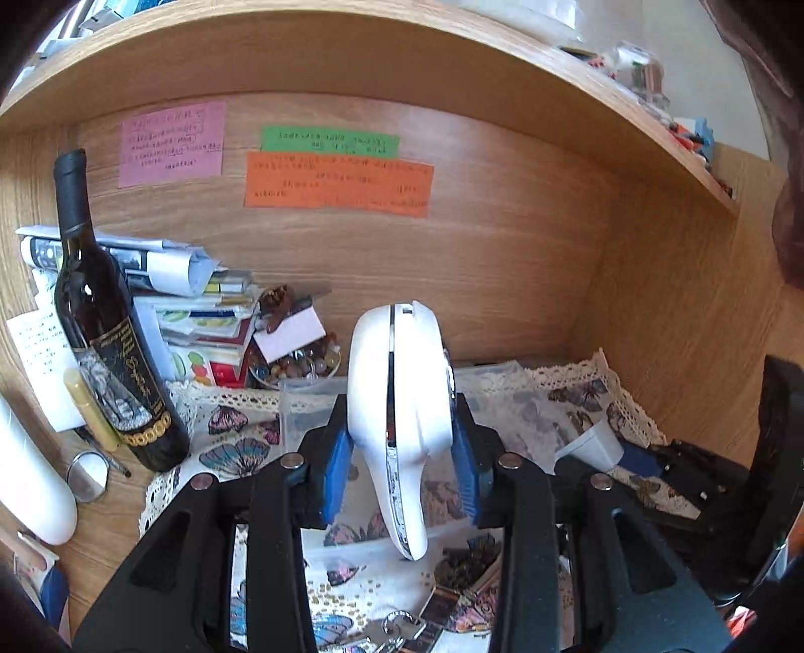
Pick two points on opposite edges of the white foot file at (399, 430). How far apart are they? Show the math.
Real span ≈ 3.4 cm
Edges: (348, 430), (451, 430)
Apparent span = 451 - 348 = 103 px
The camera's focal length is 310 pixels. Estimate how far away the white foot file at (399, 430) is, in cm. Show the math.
Depth = focal length · real span / apparent span = 310 · 3.4 / 103 = 10.2 cm
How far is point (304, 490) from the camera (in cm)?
7.0
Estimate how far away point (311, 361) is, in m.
0.32
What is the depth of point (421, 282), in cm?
39.1
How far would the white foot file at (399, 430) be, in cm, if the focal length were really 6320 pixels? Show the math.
Depth = focal length · real span / apparent span = 6320 · 3.4 / 103 = 208.6 cm
